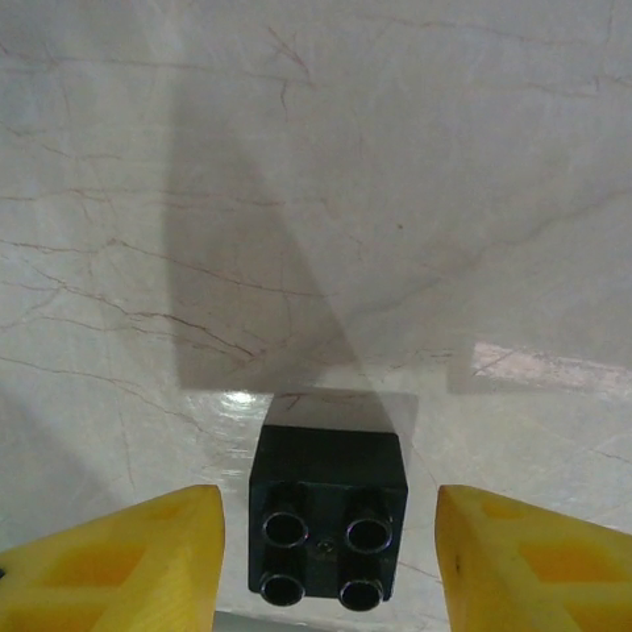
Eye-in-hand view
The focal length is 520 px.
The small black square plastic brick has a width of 3.1 centimetres.
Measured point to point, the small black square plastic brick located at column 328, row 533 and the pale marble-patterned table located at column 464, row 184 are 7.3 centimetres apart.
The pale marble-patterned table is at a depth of 9.8 centimetres.
